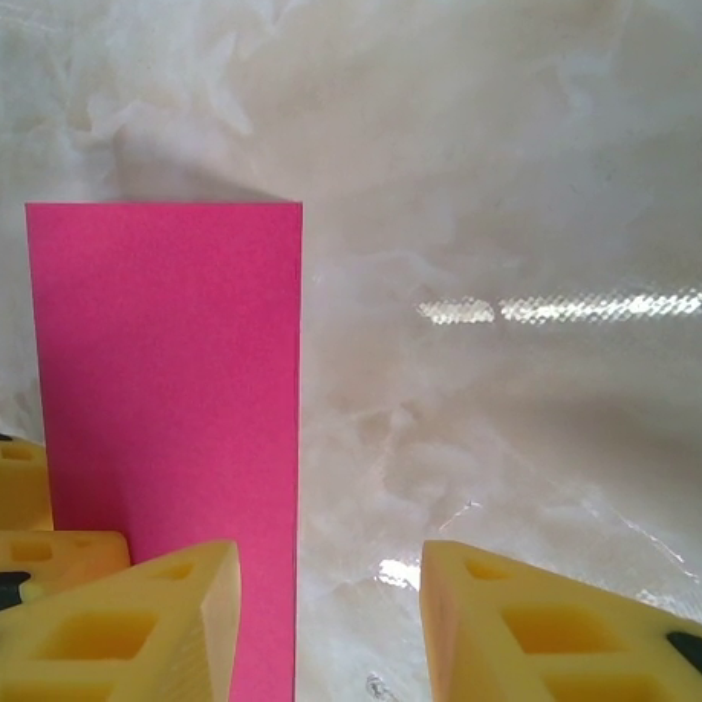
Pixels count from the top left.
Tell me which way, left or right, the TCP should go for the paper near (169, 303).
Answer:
I'd say left.
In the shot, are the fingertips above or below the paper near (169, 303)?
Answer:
In the shot, the fingertips are below the paper near (169, 303).
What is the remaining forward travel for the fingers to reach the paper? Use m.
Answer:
0.073 m ahead.
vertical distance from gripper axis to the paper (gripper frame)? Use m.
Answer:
It's 0.015 m up.
